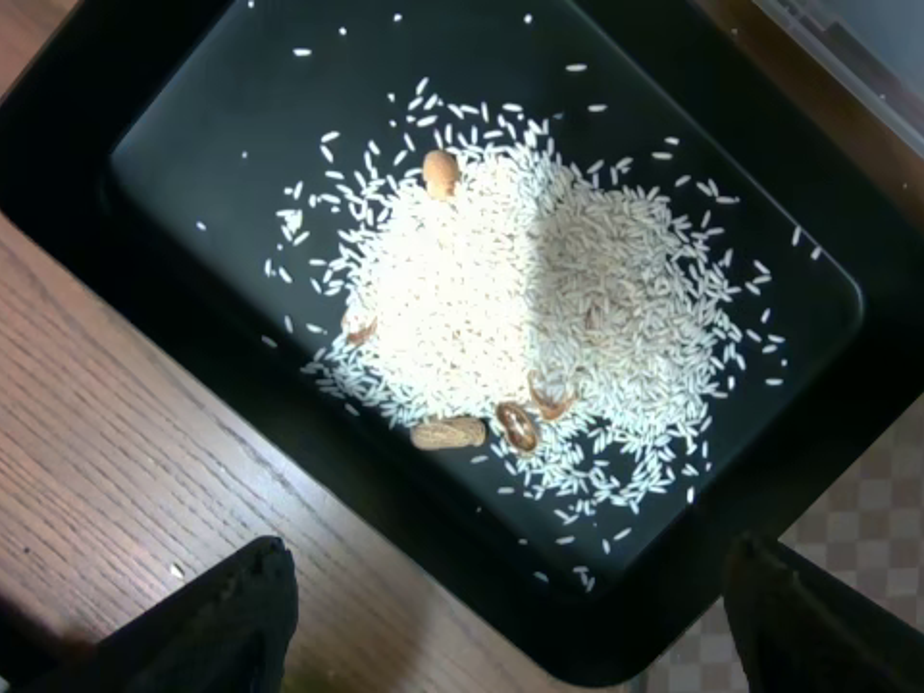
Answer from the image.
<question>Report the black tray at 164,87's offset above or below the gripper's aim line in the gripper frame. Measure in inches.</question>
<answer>2.3 in up</answer>
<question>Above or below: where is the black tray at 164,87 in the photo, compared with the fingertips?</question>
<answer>above</answer>
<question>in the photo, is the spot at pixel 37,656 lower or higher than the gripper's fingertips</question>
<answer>lower</answer>
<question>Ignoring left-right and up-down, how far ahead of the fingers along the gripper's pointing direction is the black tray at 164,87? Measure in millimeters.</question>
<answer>167 mm</answer>
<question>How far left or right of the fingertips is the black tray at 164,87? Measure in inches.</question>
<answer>4.7 in to the left</answer>
